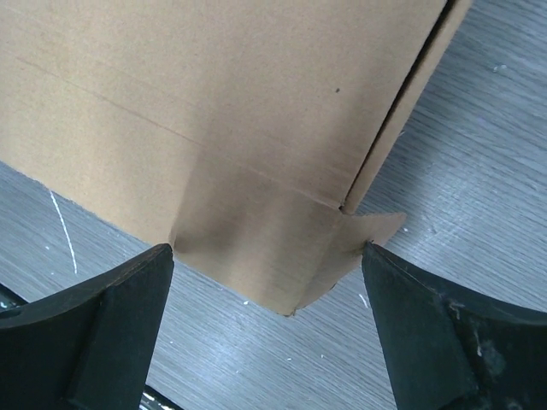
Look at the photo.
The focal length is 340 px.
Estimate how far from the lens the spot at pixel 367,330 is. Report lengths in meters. The depth is 0.205 meters.
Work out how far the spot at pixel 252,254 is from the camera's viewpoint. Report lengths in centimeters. About 13.8 centimeters from the camera.
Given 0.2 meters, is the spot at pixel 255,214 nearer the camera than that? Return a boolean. true
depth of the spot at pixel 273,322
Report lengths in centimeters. Around 22.4 centimeters.
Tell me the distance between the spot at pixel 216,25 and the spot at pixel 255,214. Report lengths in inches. Roughly 2.7 inches in a straight line.
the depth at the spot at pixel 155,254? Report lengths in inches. Maybe 5.1 inches.
